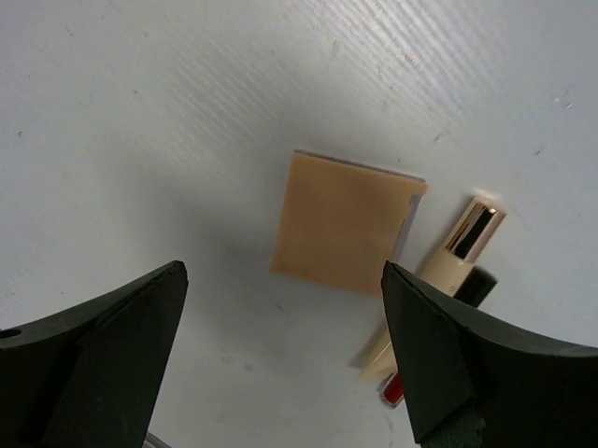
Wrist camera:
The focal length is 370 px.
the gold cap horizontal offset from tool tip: 4 in to the right
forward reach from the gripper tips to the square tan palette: 2 in
